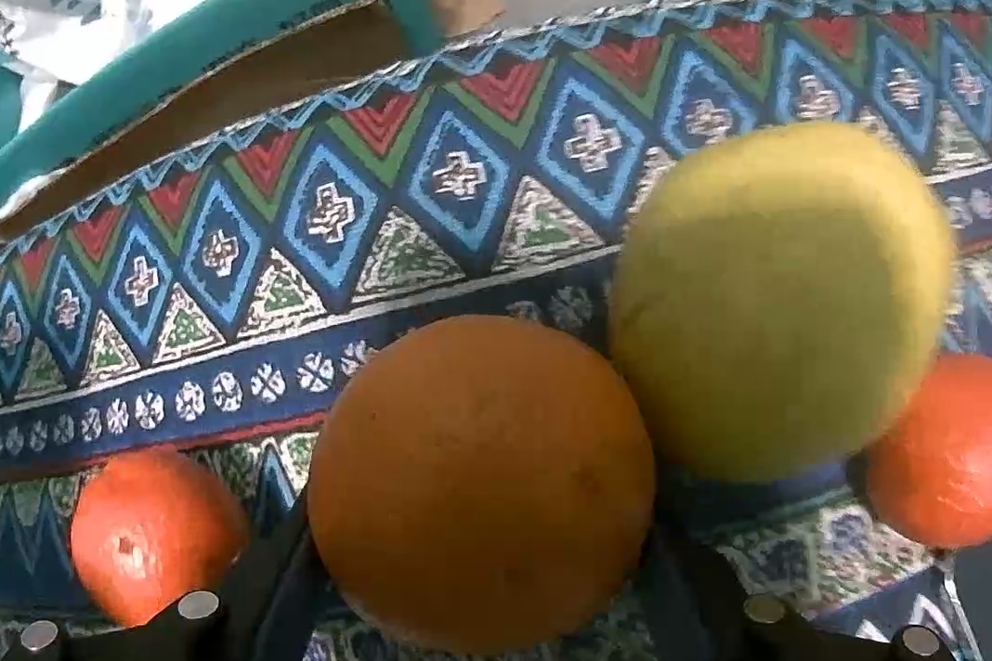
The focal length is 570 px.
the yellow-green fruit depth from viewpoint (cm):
8.3
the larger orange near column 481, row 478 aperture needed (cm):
6.1
